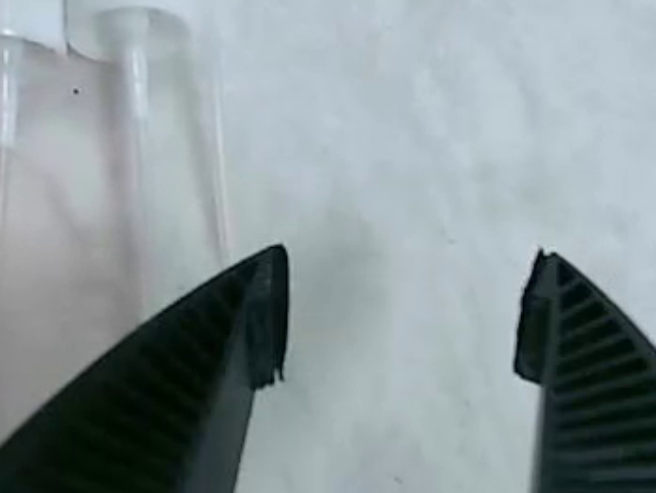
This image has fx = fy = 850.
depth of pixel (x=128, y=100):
0.173 meters
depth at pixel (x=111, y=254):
0.171 meters
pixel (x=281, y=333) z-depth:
0.143 meters
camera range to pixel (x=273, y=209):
0.172 meters
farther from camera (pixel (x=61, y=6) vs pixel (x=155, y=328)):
pixel (x=61, y=6)
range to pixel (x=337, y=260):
0.170 meters
